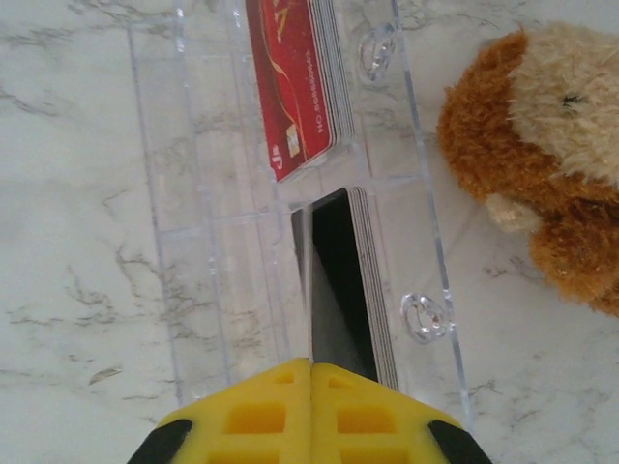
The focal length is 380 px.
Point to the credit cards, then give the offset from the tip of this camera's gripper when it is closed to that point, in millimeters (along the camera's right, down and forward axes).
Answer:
[295, 87], offset (-5, -88, 40)

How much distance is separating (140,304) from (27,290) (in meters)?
0.053

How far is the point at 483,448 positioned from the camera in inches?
8.84

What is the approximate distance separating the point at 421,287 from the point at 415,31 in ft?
0.527

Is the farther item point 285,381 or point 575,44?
point 575,44

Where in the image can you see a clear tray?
[184,193]

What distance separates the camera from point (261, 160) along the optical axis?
0.696 feet

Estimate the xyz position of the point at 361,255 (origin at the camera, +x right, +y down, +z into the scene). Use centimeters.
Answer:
(1.6, 0.6, 11.4)

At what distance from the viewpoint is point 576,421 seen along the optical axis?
0.783 ft

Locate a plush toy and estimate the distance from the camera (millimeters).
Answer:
[542, 155], 166 millimeters

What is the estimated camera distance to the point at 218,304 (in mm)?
201

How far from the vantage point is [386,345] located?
114mm

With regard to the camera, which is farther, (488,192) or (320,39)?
(488,192)

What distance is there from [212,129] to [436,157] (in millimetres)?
135

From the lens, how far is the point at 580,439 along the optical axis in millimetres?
238

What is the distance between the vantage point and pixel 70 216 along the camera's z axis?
19.0 centimetres

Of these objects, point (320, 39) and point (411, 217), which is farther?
point (411, 217)

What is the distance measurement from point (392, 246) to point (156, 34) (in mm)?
177

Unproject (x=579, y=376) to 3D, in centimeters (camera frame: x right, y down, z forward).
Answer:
(17.4, 9.1, 24.2)

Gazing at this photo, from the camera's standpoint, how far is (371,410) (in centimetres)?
7.1
